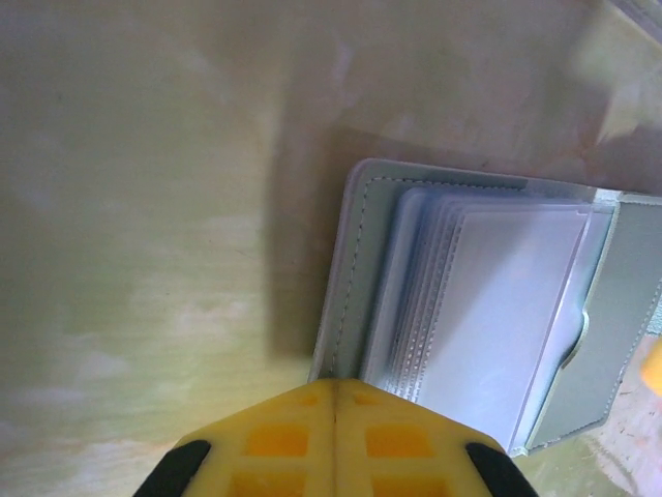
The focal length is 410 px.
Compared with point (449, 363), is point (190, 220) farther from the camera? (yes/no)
No.

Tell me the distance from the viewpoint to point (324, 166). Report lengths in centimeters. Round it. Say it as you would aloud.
Eight centimetres.

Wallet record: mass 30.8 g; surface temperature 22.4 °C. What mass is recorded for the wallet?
The recorded mass of the wallet is 30.8 g.

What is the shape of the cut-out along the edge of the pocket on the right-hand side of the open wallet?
The cut-out is a curved, roughly semicircular notch.

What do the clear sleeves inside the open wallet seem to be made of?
The sleeves seem to be made of transparent plastic.

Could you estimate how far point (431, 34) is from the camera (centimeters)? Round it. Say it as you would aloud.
Eight centimetres.

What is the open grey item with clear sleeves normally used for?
It is normally used for holding and carrying cards.

